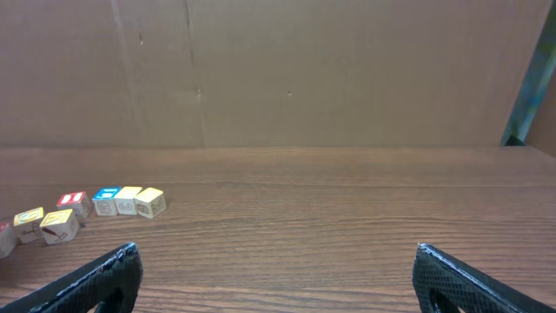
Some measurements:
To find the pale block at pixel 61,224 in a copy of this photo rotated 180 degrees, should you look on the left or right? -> right
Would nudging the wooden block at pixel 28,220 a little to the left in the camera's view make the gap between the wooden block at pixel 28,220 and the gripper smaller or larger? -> larger
